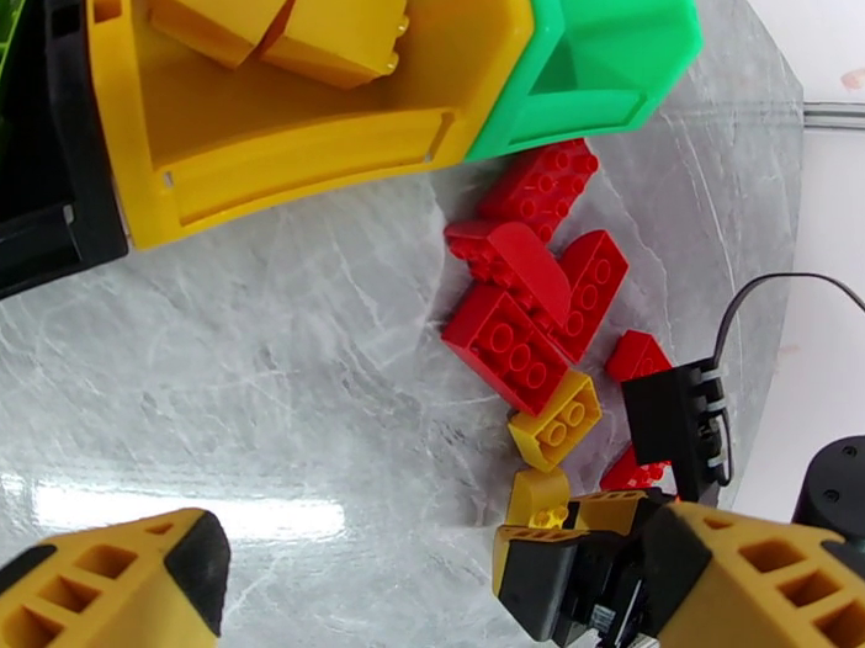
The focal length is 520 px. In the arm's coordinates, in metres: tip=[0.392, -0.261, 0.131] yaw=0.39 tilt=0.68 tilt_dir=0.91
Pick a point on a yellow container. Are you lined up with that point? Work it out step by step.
Yellow container: pixel (233, 160)
Going straight down, the gripper lands at: (262, 369)
Gap right in the image ~ -0.018 m
Gap up in the image ~ 0.074 m
Image right, in the arm's axes = (cos(yaw), sin(yaw)) = (cos(0.39), sin(0.39)) = (0.925, 0.380)
Image up, in the arm's axes = (-sin(yaw), cos(yaw)) = (-0.380, 0.925)
Move = gap right * image right + gap up * image up = -0.018 * (0.925, 0.380) + 0.074 * (-0.380, 0.925) = (-0.045, 0.062) m
Goal = tip + move = (0.392, -0.261) + (-0.045, 0.062) = (0.347, -0.199) m
Length of the move = sqrt((-0.045)**2 + 0.062**2) = 0.077 m
Lined up (within 0.02 m)? 0.077 >= 0.02, so no
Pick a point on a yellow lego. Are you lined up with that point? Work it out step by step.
Yellow lego: pixel (339, 30)
Going straight down, the gripper lands at: (262, 369)
Gap right in the image ~ 0.018 m
Gap up in the image ~ 0.119 m
Image right, in the arm's axes = (cos(yaw), sin(yaw)) = (cos(0.39), sin(0.39)) = (0.925, 0.380)
Image up, in the arm's axes = (-sin(yaw), cos(yaw)) = (-0.380, 0.925)
Move = gap right * image right + gap up * image up = 0.018 * (0.925, 0.380) + 0.119 * (-0.380, 0.925) = (-0.029, 0.117) m
Goal = tip + move = (0.392, -0.261) + (-0.029, 0.117) = (0.363, -0.144) m
Length of the move = sqrt((-0.029)**2 + 0.117**2) = 0.121 m
Lined up (within 0.02 m)? 0.121 >= 0.02, so no
